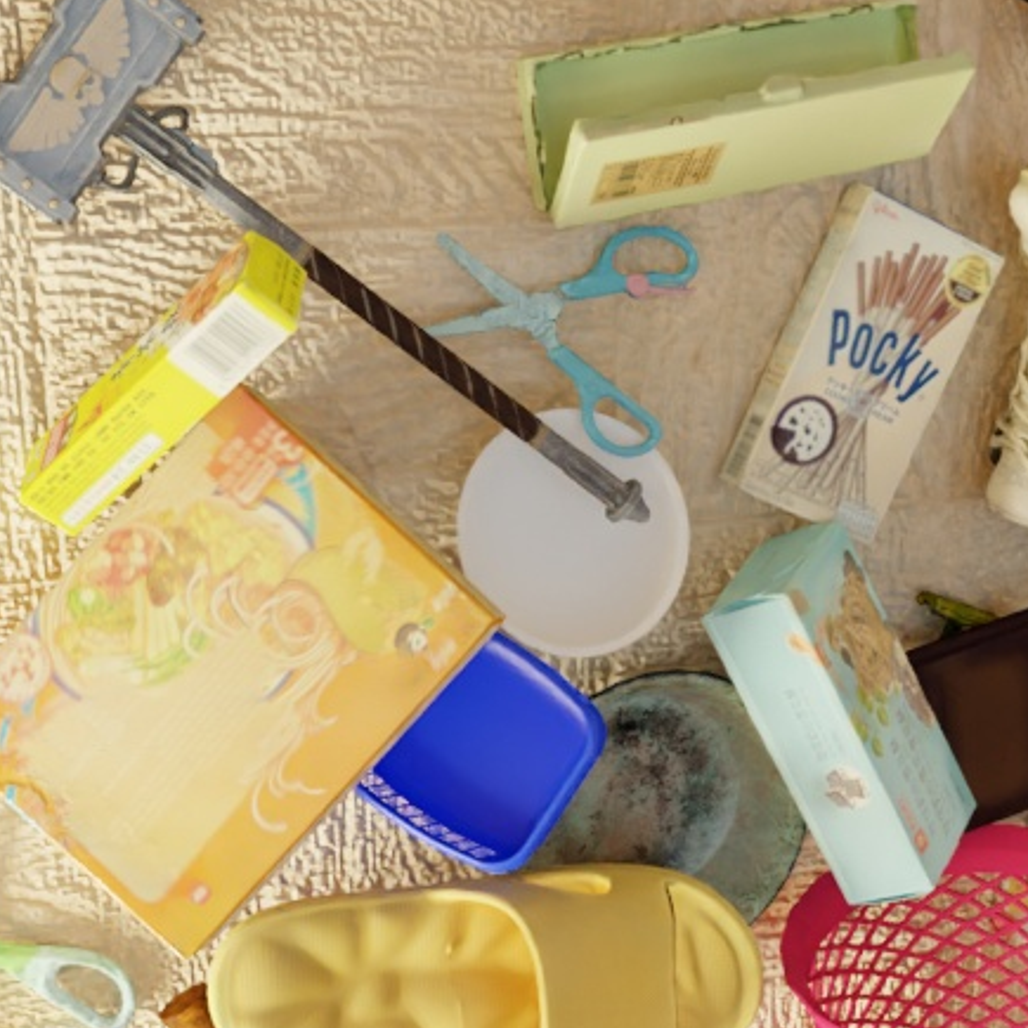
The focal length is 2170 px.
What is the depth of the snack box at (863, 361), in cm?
102.0
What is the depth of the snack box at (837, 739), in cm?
104.1
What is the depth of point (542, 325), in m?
0.952
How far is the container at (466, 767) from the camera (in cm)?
97.9
